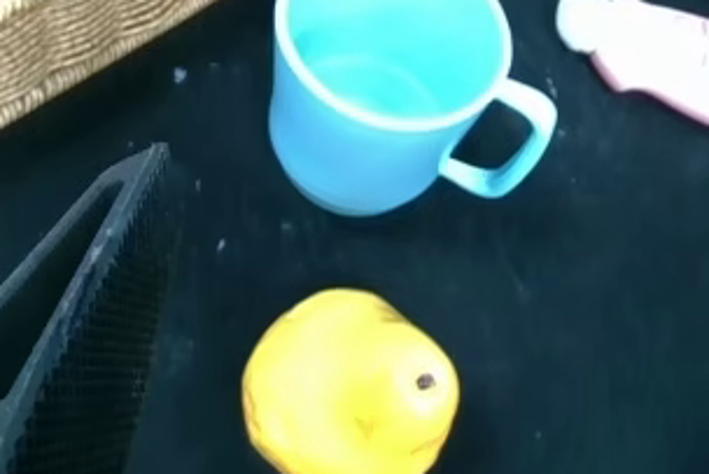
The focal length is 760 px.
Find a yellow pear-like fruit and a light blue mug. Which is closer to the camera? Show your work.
Yellow pear-like fruit: at (351, 377), depth ≈ 22.9 cm
Light blue mug: at (392, 26), depth ≈ 30.3 cm
Comparison: 22.9 < 30.3
Closer: yellow pear-like fruit
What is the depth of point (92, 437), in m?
0.09
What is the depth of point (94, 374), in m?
0.09
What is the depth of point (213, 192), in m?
0.31
